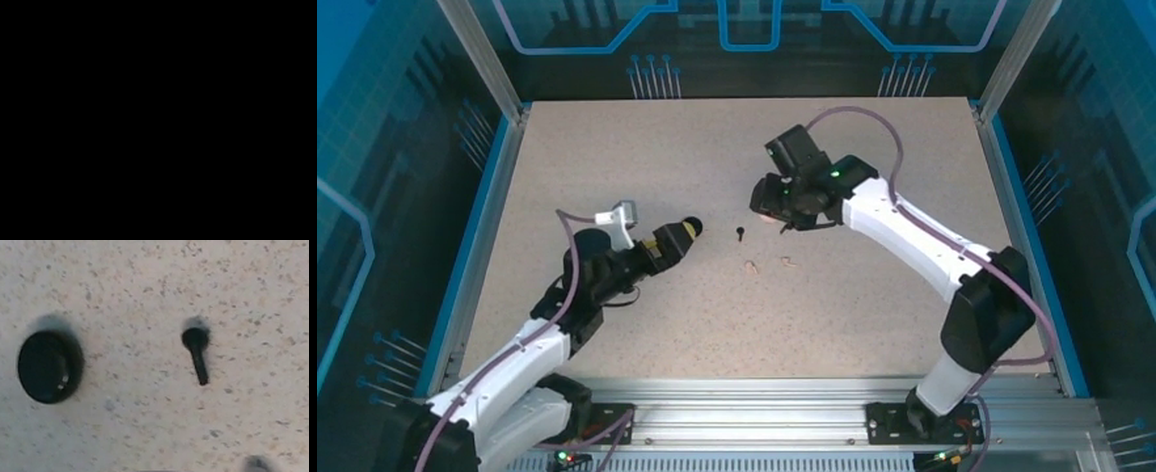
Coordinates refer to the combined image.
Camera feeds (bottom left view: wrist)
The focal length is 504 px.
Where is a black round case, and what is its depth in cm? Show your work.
Location: (49, 367)
Edges: (50, 329), (50, 403)
Apparent size = 403 − 329 = 74 px
Real size ≈ 4.8 cm
Depth = focal length × real size ÷ apparent size = 504 × 4.8 ÷ 74 = 32.7 cm
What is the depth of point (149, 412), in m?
0.306
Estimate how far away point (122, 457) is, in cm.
31.8
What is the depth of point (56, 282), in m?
0.336
